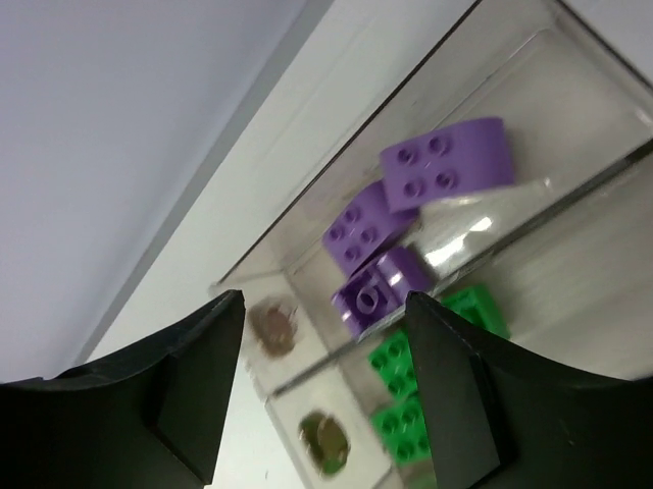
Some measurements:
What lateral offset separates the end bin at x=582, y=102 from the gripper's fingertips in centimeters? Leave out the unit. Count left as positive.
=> -11.5
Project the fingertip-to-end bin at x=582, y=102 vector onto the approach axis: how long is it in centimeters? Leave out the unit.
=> 8.3
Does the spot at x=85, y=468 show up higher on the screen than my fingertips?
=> no
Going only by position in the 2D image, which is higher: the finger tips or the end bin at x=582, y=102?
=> the end bin at x=582, y=102
